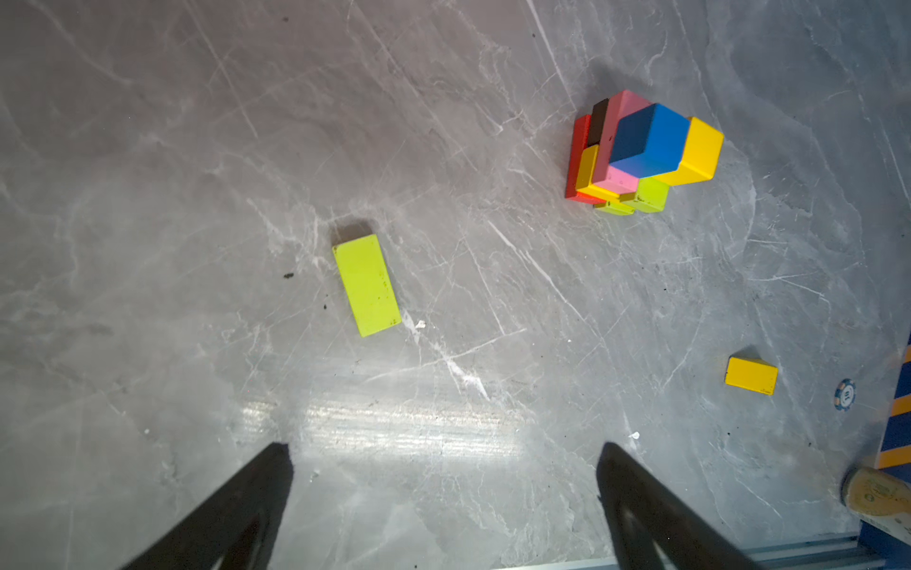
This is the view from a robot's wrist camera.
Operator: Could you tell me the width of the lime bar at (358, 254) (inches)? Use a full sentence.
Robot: A grasp on the lime bar at (358, 254) requires a jaw opening of about 1.1 in.
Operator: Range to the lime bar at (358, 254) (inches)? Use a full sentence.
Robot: Measured from the camera, the lime bar at (358, 254) is 8.3 in away.
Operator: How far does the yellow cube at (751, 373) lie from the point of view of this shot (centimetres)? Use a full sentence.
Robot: Looking through the camera, the yellow cube at (751, 373) is about 33.7 cm away.
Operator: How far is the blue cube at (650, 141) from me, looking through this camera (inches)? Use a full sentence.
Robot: The distance between the lens and the blue cube at (650, 141) is 7.7 in.
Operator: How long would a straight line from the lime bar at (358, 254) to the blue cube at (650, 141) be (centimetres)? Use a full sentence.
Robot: The straight-line distance between the lime bar at (358, 254) and the blue cube at (650, 141) is 19.4 cm.
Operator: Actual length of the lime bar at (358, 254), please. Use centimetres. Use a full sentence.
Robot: The real-world length of the lime bar at (358, 254) comes to approximately 6.0 cm.
